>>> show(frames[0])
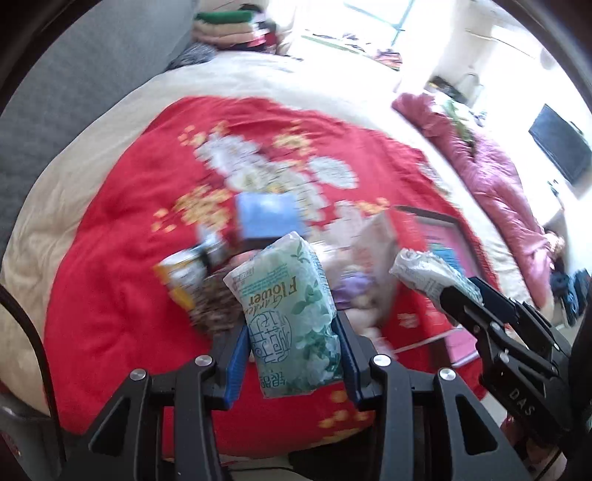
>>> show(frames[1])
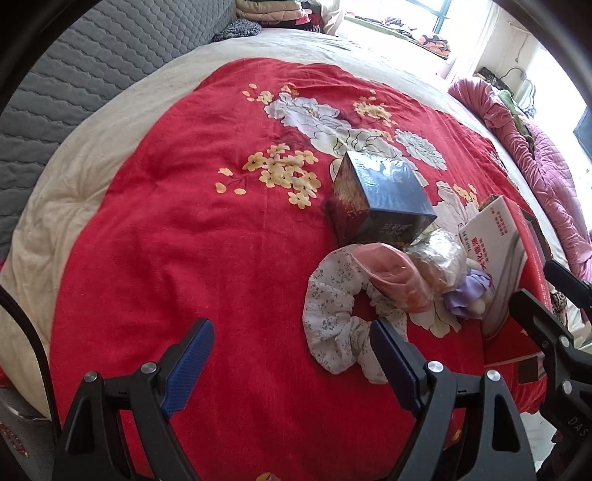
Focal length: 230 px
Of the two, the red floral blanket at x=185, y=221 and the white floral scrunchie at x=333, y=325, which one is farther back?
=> The red floral blanket.
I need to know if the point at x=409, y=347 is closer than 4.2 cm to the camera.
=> No.
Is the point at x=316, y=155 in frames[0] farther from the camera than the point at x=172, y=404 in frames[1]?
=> Yes.
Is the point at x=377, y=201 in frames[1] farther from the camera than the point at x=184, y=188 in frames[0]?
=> No.
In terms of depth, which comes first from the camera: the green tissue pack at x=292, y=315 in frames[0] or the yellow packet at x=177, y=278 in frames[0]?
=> The green tissue pack.
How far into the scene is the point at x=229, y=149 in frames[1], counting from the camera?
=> 24.7 cm.
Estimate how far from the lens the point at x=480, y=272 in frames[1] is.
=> 17.6 cm.
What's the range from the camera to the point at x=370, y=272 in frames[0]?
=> 29.3 cm.
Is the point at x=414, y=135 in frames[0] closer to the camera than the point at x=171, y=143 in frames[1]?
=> No.
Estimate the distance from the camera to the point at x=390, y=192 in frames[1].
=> 17.0 cm.
